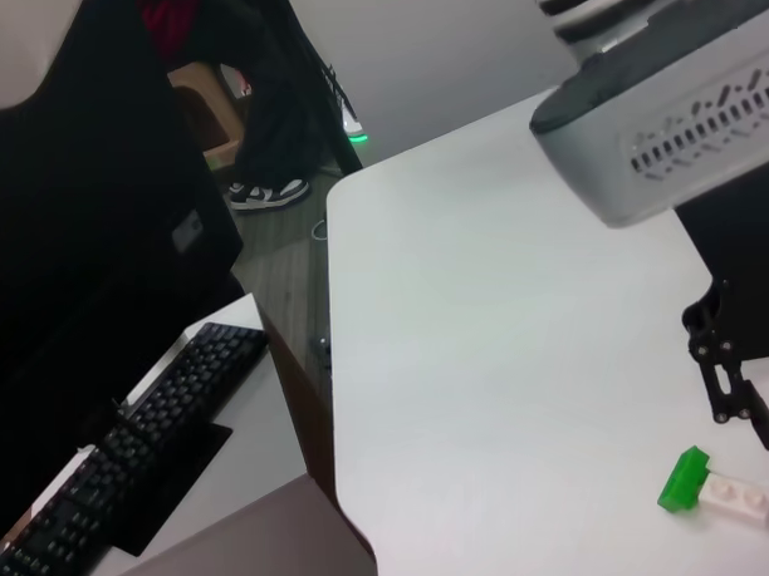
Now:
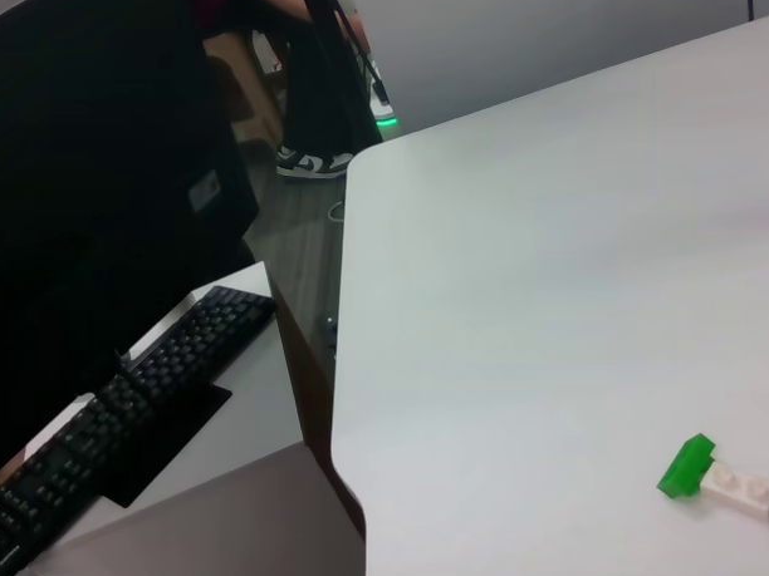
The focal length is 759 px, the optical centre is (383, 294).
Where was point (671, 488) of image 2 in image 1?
[671, 503]
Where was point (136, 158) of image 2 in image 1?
[116, 209]
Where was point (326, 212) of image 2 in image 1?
[309, 231]
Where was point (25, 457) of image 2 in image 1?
[32, 515]
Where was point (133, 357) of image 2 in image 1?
[131, 402]
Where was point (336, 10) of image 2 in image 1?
[299, 38]
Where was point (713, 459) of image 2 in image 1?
[708, 471]
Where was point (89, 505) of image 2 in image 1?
[101, 557]
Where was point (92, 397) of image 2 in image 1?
[93, 448]
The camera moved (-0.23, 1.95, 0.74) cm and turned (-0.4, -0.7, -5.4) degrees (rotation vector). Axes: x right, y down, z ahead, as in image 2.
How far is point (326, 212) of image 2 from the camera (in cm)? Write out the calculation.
In image 1: (309, 231)
Lens distortion: small
Without the rotation = (309, 231) rotated by (0.4, 0.7, 5.4) degrees = (325, 219)
Parallax in y = 219 - 212 = 7 px, too small to triangulate
Depth by eye ~ 213.0 cm
